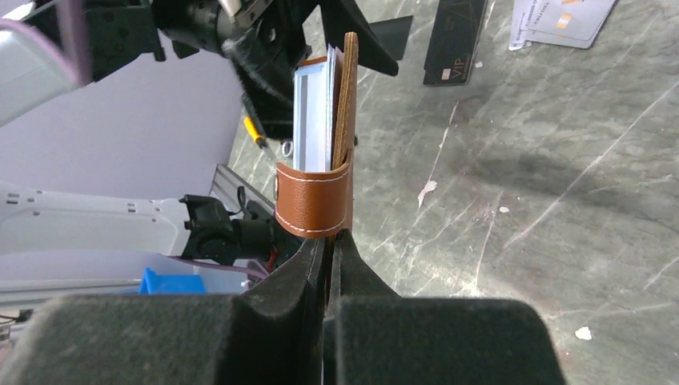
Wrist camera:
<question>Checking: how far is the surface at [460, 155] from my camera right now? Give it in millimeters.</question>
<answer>The surface at [460, 155] sits about 338 mm away.</answer>
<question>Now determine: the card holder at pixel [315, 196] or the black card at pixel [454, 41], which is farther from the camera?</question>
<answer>The black card is deeper.</answer>
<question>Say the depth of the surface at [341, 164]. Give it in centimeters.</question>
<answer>It's roughly 11.7 cm from the lens.</answer>
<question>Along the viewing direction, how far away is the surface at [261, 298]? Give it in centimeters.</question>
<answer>About 7.5 cm from the camera.</answer>
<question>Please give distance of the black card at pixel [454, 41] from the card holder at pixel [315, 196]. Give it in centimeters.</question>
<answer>It comes to 31.5 cm.</answer>
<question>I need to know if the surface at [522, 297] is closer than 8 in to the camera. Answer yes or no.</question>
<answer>No.</answer>
